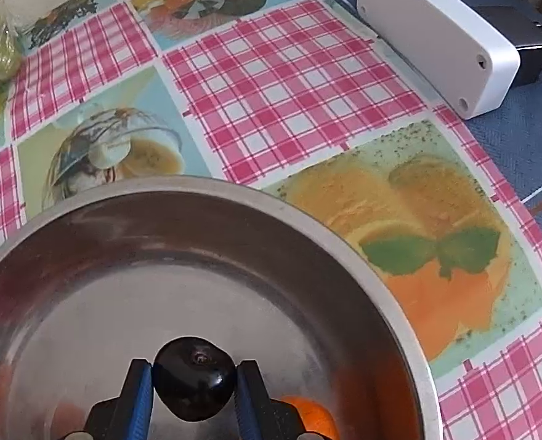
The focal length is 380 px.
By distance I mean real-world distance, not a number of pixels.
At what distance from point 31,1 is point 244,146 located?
1.066 feet

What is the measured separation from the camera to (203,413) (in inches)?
4.20

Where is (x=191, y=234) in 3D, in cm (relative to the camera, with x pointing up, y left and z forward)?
(-0.6, 3.5, 16.3)

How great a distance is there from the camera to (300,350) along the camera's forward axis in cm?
14.9

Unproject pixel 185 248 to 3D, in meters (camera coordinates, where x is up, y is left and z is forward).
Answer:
(-0.013, 0.038, 0.167)

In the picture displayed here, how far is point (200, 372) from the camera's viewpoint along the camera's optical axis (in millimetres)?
107

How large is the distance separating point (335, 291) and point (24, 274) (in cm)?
14.6

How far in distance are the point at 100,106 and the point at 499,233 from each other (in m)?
0.25

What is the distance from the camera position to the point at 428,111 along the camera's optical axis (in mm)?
198

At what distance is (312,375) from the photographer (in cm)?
14.4

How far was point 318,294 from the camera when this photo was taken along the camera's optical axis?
14.5cm

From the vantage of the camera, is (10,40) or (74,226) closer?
(74,226)

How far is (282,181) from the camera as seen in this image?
0.613 ft

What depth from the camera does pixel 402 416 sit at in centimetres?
11.4

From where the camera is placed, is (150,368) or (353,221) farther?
(353,221)

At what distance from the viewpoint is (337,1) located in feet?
0.81

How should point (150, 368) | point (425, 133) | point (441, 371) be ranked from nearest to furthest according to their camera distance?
point (150, 368) < point (441, 371) < point (425, 133)

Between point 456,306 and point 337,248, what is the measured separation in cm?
6.7

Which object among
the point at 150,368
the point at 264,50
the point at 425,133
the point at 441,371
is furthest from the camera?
the point at 264,50

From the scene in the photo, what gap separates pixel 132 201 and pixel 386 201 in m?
0.12

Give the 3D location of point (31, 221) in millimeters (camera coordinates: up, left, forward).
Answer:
(2, 113, 154)

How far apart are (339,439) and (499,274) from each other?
0.10 metres
